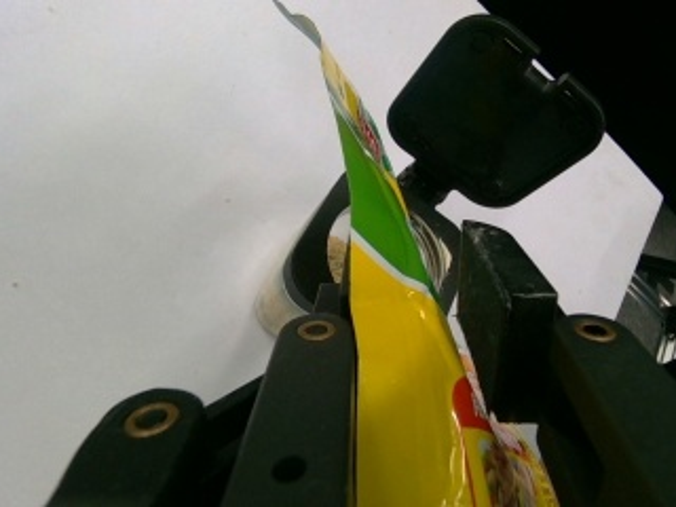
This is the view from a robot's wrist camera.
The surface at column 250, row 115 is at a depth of 29.5cm.
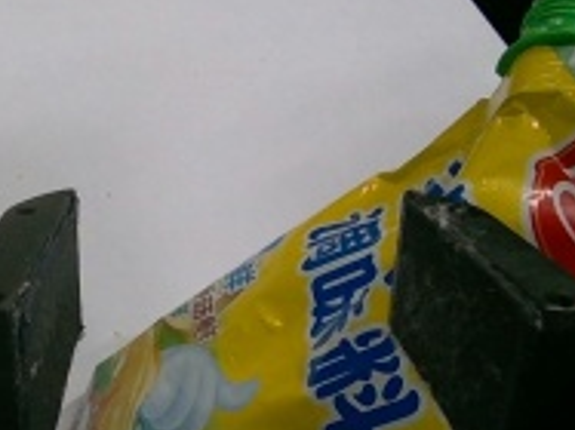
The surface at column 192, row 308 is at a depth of 17.7cm.
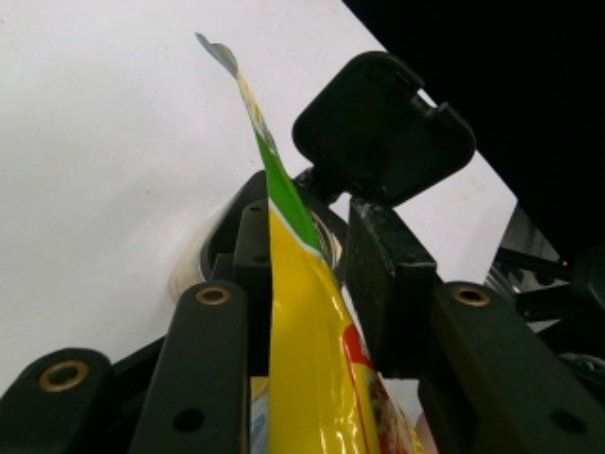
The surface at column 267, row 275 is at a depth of 8.5cm.
